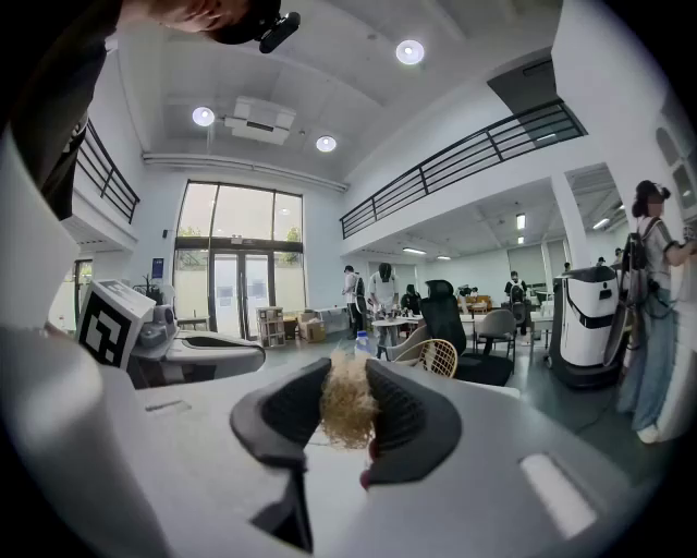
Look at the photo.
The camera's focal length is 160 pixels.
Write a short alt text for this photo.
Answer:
A gripper holds a tan, fibrous bundle above a pale surface in a bright, high-ceilinged room with people working in the background.
For the spot at pixel x=335, y=315 and the spot at pixel x=450, y=359, which is farther from the camera? Reply in plain English.
Answer:
The spot at pixel x=335, y=315 is the more distant one.
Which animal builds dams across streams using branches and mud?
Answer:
A beaver
How far back from the lens is the point at x=350, y=403? In metres, please. Reply in plain English.
Answer:
0.09 meters from the camera.
The spot at pixel x=345, y=189 closer than 6.9 meters to the lens?
Answer:
yes
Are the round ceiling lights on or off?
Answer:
On
How far into the scene is the spot at pixel x=284, y=174, counting from the camera? In metres, please. Reply in plain English.
Answer:
It's 4.15 meters away.
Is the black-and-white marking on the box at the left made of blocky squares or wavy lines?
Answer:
Squares
